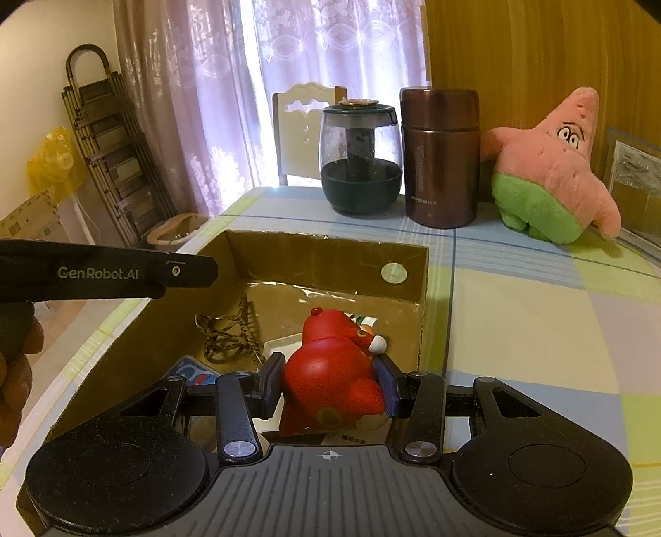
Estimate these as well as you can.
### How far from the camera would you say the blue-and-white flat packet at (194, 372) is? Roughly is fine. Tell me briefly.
The depth is 21 centimeters.

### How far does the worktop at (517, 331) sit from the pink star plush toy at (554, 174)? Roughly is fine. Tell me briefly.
Straight line: 21 centimeters.

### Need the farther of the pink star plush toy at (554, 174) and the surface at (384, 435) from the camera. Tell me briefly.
Farther: the pink star plush toy at (554, 174)

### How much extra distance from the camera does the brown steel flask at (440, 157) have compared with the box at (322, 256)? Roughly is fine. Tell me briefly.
About 6 centimeters.

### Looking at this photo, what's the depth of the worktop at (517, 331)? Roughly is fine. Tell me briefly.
I'd say 25 centimeters.

